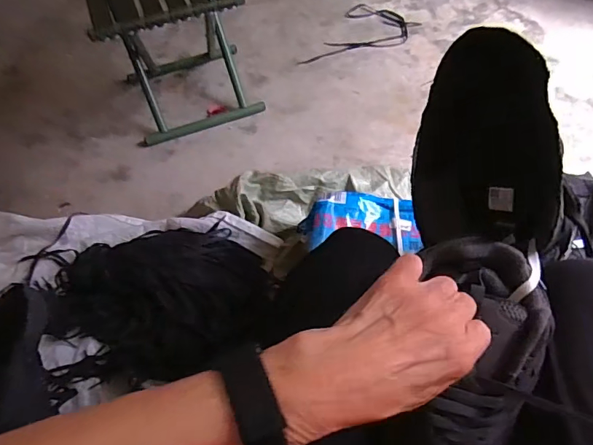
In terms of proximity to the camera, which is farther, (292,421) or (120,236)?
(120,236)

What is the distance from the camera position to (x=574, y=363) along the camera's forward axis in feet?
1.122

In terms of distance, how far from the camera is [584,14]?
1.338 metres

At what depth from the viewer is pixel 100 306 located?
784 millimetres

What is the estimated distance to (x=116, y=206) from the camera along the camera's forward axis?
3.508 ft

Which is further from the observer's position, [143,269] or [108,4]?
[108,4]

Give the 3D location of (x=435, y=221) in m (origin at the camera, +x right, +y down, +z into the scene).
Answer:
(0.163, 0.000, 0.521)

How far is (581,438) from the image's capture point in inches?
12.07

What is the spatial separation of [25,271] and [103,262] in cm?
22.5

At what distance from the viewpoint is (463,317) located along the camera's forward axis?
11.30 inches

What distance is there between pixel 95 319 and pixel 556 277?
2.309ft

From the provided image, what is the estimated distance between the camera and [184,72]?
1.318 metres

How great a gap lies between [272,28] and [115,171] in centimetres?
64.6

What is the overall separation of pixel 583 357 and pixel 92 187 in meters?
1.028

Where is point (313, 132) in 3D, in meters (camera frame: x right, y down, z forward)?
(0.046, -0.222, 1.162)

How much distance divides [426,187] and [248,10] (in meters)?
1.105

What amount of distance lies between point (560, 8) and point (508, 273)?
1.347 meters

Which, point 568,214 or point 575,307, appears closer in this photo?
point 575,307

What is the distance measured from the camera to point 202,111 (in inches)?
47.48

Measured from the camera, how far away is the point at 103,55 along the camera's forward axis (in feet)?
4.534

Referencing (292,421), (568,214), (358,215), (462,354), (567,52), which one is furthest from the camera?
(567,52)

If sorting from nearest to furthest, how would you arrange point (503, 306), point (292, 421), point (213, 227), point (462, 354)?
point (292, 421) < point (462, 354) < point (503, 306) < point (213, 227)

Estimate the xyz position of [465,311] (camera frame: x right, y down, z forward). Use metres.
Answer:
(0.113, 0.060, 0.294)
